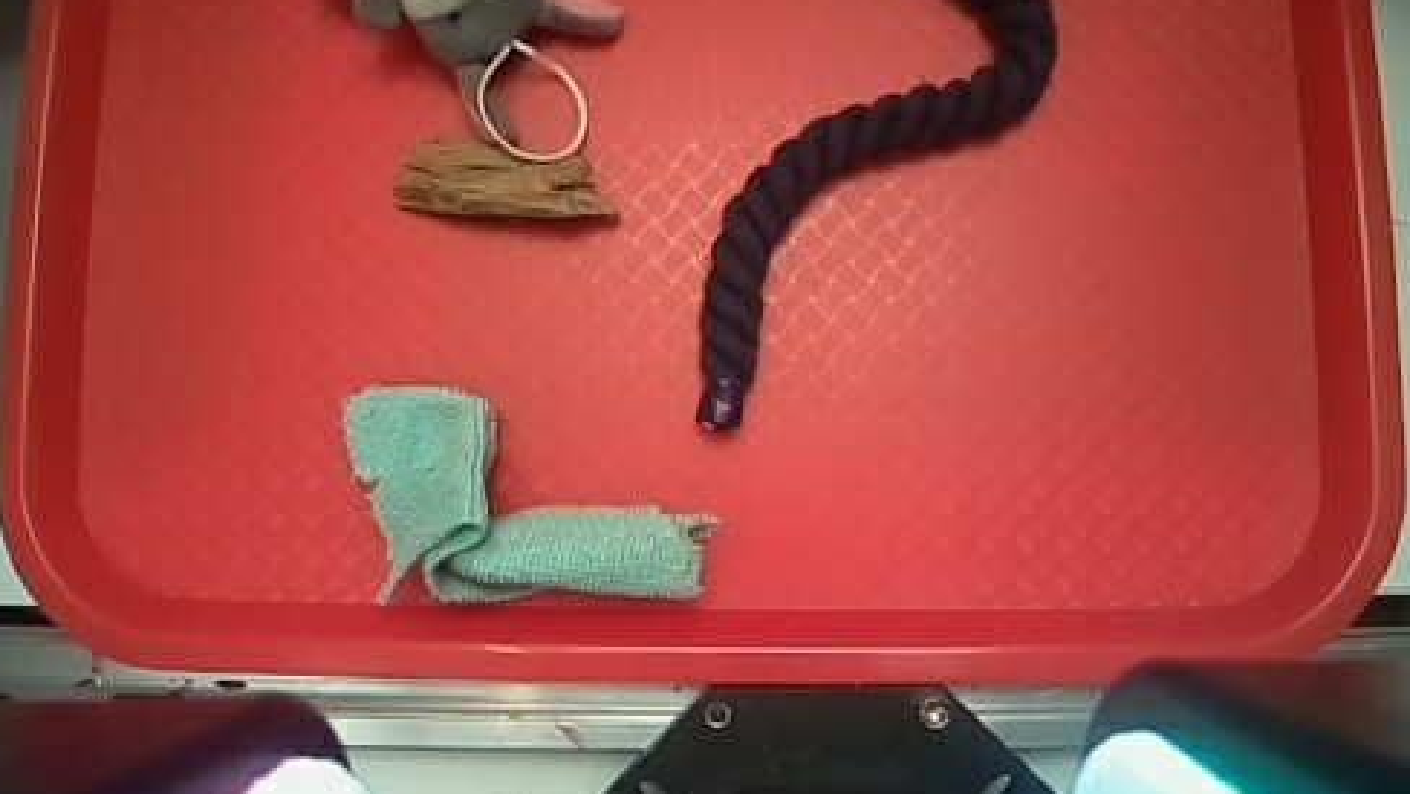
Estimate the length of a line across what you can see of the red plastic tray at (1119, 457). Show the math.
Physical size ≈ 42.3 cm
Opposite edges: (17, 198), (1381, 193)
Size in the image = √((1381 - 17)² + (198 - 193)²) = 1364 px
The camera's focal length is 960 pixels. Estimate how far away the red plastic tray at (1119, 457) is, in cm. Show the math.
Depth = focal length · physical size / size in the image = 960 · 42.3 / 1364 = 29.8 cm
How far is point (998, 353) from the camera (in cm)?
28.8
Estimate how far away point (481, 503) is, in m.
0.256
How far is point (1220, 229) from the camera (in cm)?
29.0
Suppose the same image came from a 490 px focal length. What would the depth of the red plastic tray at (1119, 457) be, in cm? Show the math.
Depth = focal length · physical size / size in the image = 490 · 42.3 / 1364 = 15.2 cm
